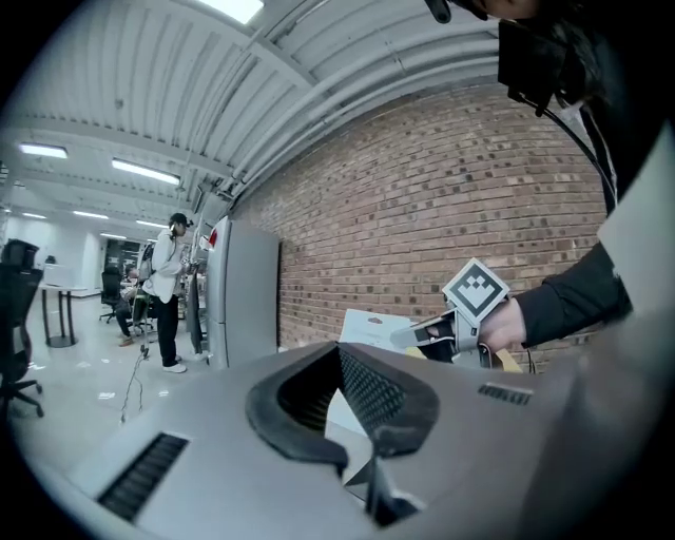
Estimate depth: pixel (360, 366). It's roughly 7.8 cm from the lens.
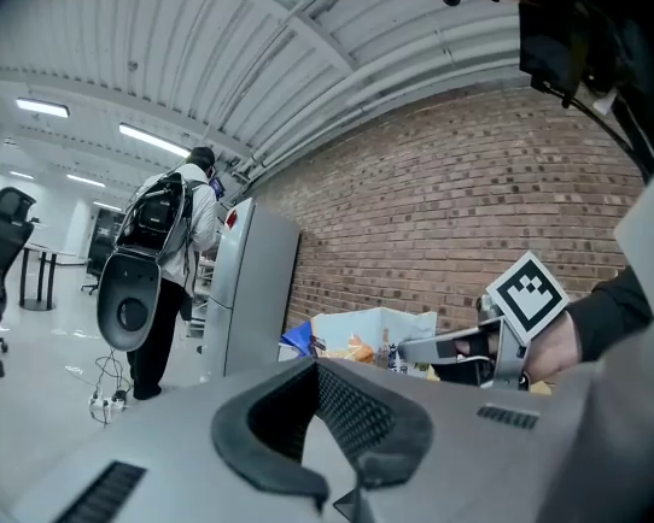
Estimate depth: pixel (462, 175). It's roughly 89.8 cm from the lens.
